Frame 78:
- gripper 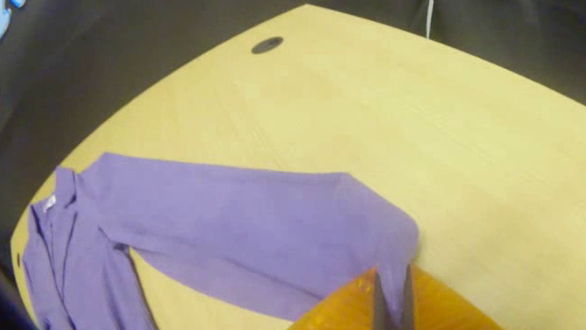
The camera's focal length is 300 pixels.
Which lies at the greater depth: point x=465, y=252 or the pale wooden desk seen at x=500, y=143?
The pale wooden desk seen at x=500, y=143.

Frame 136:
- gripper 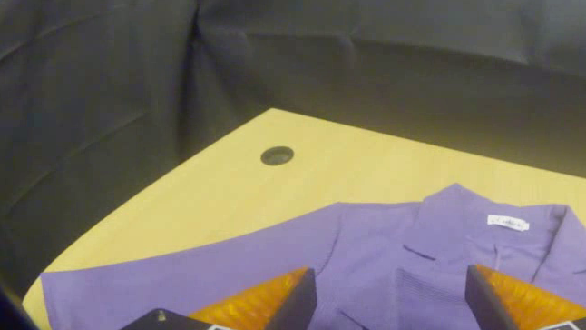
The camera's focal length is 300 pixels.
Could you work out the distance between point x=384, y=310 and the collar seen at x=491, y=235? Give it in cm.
Approx. 17.1cm.

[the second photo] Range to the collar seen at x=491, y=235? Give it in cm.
Approx. 26.1cm.

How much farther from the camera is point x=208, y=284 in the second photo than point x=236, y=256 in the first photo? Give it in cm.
7.7cm.

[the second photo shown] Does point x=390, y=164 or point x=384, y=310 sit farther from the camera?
Point x=390, y=164.

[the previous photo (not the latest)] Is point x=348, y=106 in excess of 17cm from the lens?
Yes.

